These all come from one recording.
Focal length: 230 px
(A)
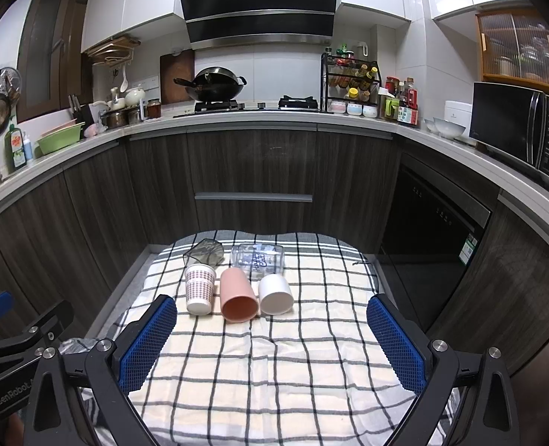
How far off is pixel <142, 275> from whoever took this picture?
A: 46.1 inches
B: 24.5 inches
A
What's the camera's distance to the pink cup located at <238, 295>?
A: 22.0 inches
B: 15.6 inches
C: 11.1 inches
B
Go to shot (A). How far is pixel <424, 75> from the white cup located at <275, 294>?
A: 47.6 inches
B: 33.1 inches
A
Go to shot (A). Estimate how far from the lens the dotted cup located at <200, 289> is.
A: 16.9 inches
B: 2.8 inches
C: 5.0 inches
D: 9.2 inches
A
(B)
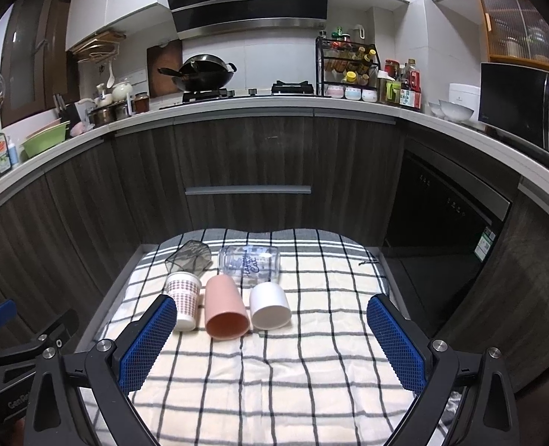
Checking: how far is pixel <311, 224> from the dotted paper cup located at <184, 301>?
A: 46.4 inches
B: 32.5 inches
B
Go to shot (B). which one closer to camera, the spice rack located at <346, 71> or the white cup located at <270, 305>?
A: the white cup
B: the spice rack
A
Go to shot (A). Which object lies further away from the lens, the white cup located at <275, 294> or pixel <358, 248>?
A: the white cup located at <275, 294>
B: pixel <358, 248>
B
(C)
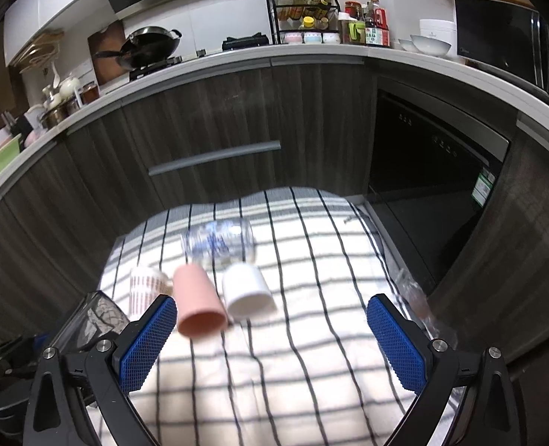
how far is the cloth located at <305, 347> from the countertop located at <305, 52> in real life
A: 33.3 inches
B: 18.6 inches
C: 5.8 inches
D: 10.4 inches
A
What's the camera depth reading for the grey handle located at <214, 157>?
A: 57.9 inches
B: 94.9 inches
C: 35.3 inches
C
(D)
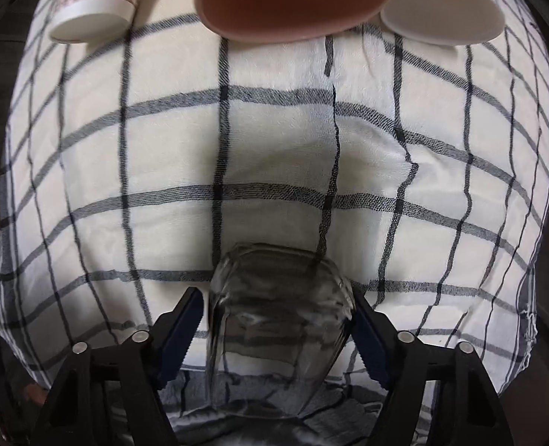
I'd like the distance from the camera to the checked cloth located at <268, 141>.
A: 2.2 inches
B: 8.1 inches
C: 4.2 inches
C
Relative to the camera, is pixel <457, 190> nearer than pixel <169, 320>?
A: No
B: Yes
A
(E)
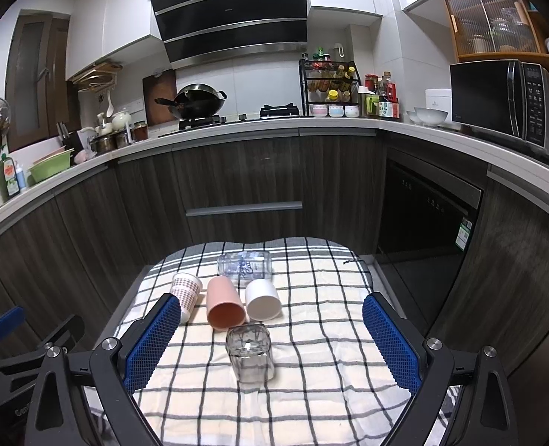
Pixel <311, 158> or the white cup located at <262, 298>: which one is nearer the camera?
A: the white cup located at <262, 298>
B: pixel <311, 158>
A
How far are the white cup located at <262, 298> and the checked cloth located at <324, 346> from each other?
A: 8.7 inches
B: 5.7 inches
B
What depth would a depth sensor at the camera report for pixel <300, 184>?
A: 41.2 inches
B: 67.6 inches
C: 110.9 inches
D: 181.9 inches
A
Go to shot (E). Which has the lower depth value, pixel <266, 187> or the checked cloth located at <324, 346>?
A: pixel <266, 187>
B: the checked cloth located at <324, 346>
B
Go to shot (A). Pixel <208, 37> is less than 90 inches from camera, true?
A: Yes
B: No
A
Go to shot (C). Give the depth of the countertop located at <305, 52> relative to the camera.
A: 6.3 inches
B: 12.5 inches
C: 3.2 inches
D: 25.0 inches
D
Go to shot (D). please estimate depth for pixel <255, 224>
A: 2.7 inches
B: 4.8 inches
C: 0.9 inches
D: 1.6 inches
B
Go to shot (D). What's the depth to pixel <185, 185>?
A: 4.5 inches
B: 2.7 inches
A
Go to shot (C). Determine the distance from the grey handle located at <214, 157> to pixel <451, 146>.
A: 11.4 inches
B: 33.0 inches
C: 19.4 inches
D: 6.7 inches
B
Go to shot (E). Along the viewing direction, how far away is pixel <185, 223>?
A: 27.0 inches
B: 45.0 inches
B
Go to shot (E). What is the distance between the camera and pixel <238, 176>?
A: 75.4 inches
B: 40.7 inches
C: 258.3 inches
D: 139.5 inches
B
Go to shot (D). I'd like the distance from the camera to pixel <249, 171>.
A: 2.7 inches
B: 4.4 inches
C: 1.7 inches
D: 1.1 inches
B
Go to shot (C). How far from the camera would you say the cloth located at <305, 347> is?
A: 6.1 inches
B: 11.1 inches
B
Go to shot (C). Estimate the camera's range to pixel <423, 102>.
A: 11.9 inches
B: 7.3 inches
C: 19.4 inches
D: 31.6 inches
C
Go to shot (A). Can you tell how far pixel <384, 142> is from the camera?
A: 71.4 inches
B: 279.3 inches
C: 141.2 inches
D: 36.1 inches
D
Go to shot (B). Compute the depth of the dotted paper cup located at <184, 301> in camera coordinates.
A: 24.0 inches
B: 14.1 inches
B
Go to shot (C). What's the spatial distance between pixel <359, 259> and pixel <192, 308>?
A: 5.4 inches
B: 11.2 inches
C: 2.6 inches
B
